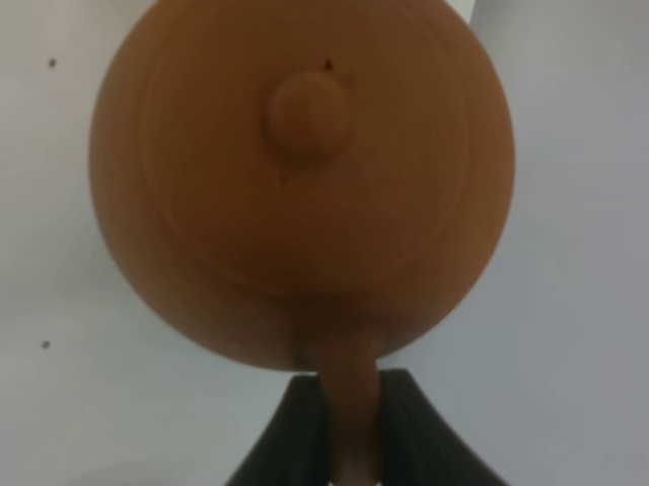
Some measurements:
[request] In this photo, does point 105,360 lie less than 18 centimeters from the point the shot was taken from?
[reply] no
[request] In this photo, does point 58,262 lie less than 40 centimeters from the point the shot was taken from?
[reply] yes
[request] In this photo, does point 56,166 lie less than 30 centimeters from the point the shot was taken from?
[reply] yes
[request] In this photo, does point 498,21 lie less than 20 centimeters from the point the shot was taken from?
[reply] no
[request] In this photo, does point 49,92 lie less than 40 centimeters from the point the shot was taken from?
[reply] yes
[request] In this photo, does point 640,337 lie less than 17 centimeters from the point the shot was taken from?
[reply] no
